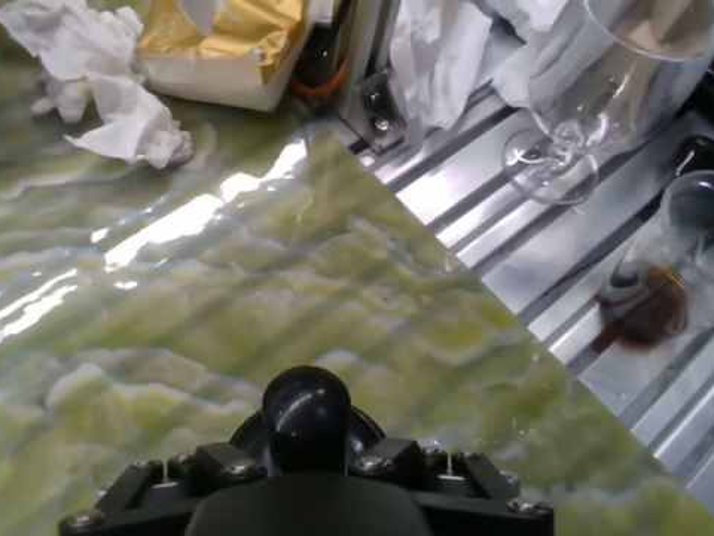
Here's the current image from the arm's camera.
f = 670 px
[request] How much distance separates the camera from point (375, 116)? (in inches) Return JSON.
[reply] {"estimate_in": 17.8}
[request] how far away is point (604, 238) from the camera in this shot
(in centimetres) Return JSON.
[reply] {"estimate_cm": 45.4}
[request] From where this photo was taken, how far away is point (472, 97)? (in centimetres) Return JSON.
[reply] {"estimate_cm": 49.6}
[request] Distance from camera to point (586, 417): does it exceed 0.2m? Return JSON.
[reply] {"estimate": true}
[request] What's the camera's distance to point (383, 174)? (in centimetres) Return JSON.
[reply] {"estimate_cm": 45.0}
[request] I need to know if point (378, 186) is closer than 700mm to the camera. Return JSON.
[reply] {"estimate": true}
